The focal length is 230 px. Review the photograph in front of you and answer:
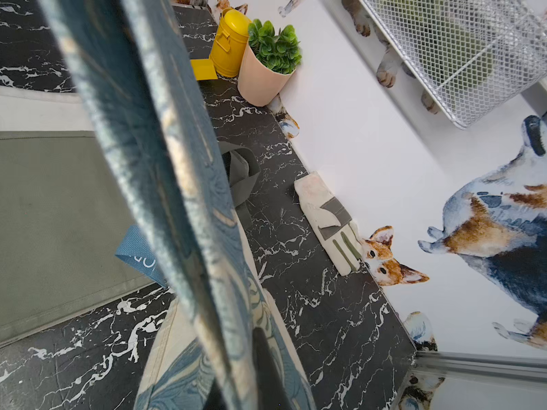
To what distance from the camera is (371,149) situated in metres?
0.560

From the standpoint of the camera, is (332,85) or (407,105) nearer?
(407,105)

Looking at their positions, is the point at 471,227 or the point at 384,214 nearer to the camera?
the point at 471,227

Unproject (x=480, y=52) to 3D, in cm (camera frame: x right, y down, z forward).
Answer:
(26.1, -18.1, 32.6)

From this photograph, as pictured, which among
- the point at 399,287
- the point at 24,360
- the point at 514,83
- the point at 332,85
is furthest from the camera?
the point at 399,287

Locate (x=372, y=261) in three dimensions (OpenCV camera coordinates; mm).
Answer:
(259, 142, 642)

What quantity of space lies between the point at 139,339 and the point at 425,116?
61.9 cm

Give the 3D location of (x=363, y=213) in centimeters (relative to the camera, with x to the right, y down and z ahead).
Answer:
(22.8, 2.2, 61.9)

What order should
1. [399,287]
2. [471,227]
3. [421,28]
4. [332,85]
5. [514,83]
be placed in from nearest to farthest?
[514,83], [421,28], [471,227], [332,85], [399,287]

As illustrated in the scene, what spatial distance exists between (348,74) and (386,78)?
0.080 meters

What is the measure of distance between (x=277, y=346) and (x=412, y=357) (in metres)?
0.674

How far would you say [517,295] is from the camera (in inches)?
18.74

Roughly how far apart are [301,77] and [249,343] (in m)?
0.658

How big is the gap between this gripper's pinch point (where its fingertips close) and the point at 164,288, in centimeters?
32.3

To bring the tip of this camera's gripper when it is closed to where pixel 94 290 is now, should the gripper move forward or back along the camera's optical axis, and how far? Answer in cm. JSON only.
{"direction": "forward", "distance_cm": 18.3}

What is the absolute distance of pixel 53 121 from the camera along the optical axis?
345 millimetres

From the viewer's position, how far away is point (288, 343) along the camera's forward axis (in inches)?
4.98

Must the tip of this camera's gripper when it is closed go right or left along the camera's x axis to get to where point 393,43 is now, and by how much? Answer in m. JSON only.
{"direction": "right", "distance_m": 0.186}

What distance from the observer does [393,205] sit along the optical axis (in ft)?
1.866

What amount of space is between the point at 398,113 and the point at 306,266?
1.167ft

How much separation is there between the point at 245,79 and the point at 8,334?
2.019 ft

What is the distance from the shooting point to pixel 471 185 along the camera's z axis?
1.537 feet

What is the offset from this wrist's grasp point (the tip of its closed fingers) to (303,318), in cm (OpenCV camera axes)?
(6.7, 16.3, 37.9)

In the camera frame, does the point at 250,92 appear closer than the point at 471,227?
No

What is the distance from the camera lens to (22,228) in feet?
0.836

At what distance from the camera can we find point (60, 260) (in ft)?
0.871

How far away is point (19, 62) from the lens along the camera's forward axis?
14.92 inches
